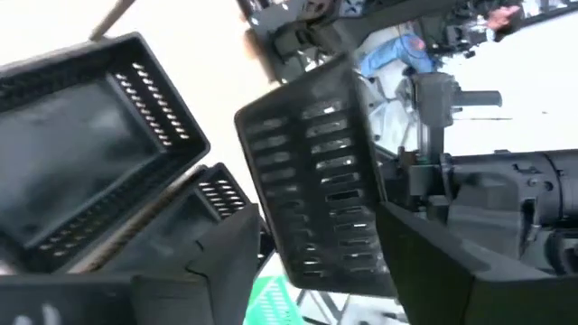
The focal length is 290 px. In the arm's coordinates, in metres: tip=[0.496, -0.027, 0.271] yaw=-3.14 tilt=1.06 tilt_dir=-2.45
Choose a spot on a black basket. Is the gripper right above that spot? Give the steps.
Black basket: pixel (103, 139)
Where the gripper would land: (117, 226)
Offset right in the image: about 0.002 m
Offset up in the image: about 0.077 m
Image right, in the arm's axes = (cos(yaw), sin(yaw)) = (cos(-3.14), sin(-3.14)) = (-1.000, -0.002)
Image up, in the arm's axes = (-sin(yaw), cos(yaw)) = (0.002, -1.000)
Move = offset right * image right + offset up * image up = 0.002 * (-1.000, -0.002) + 0.077 * (0.002, -1.000) = (-0.002, -0.077) m
Goal = tip + move = (0.496, -0.027) + (-0.002, -0.077) = (0.494, -0.104) m
Distance to move = sqrt((-0.002)^2 + (-0.077)^2) = 0.077 m
Lined up (within 0.02 m)? 0.077 >= 0.02, so no
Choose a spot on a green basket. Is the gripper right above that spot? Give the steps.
Green basket: pixel (272, 311)
Where the gripper would land: (117, 226)
Offset right in the image: about 0.221 m
Offset up in the image: about -0.100 m
Image right, in the arm's axes = (cos(yaw), sin(yaw)) = (cos(-3.14), sin(-3.14)) = (-1.000, -0.002)
Image up, in the arm's axes = (-sin(yaw), cos(yaw)) = (0.002, -1.000)
Move = offset right * image right + offset up * image up = 0.221 * (-1.000, -0.002) + (-0.100) * (0.002, -1.000) = (-0.221, 0.100) m
Goal = tip + move = (0.496, -0.027) + (-0.221, 0.100) = (0.275, 0.073) m
Distance to move = sqrt((-0.221)^2 + 0.100^2) = 0.243 m
Lined up (within 0.02 m)? 0.243 >= 0.02, so no
